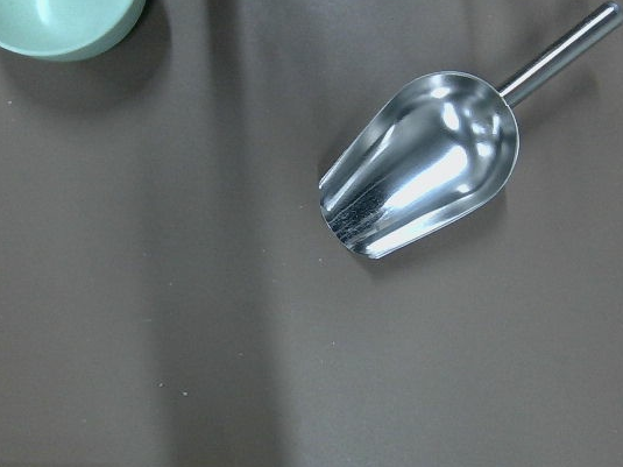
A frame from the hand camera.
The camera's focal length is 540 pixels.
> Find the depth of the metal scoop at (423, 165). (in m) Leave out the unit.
0.38
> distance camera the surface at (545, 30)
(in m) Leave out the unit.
0.41
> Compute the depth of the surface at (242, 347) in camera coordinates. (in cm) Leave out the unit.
41
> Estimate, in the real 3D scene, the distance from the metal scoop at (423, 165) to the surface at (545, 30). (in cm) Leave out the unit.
15
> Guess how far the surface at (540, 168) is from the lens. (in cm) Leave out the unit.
40
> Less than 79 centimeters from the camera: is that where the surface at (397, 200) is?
yep
